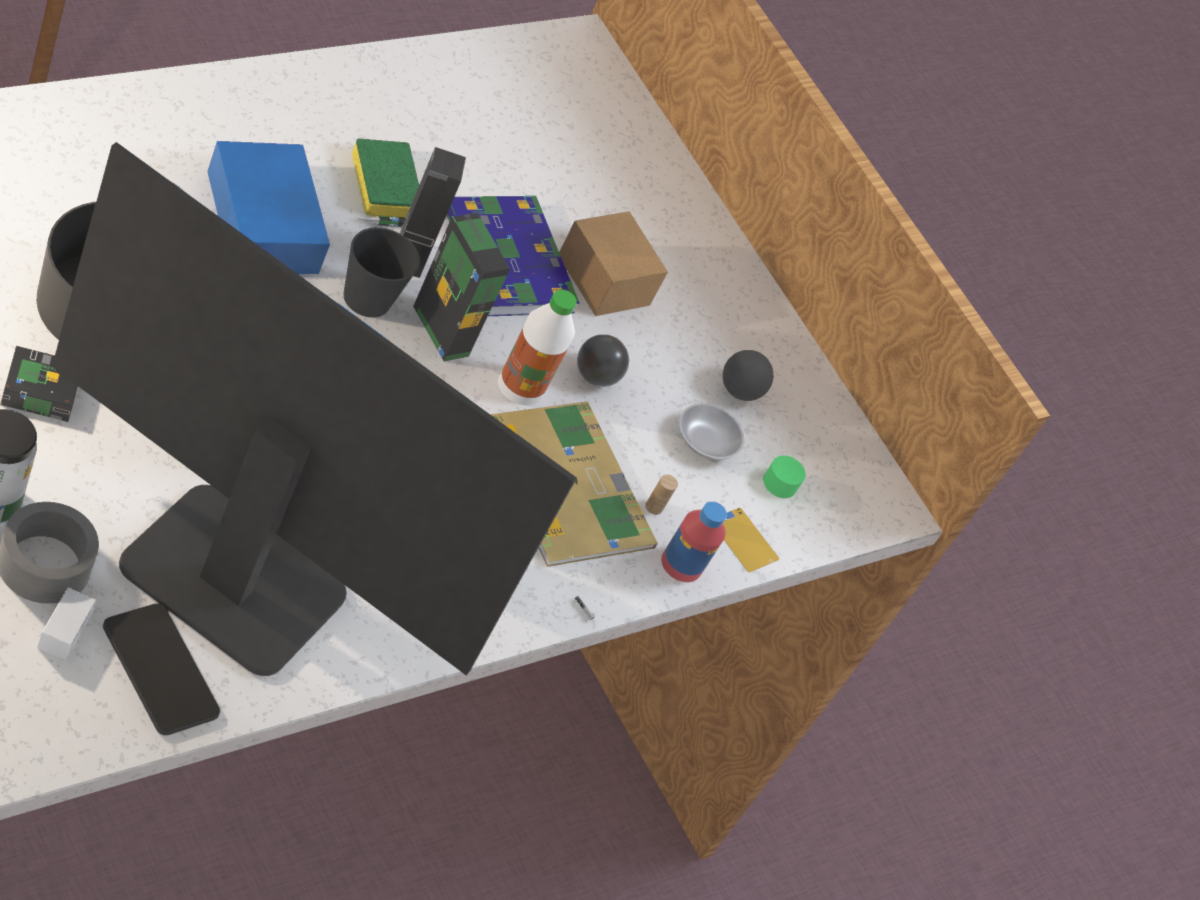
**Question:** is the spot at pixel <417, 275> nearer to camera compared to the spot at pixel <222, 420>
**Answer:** No.

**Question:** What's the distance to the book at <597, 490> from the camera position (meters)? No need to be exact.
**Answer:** 3.0 m.

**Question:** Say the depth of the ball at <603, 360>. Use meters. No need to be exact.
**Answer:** 3.0 m.

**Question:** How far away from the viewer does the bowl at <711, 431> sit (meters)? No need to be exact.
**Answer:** 3.1 m.

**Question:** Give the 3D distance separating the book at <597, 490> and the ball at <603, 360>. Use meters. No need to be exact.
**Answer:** 0.2 m.

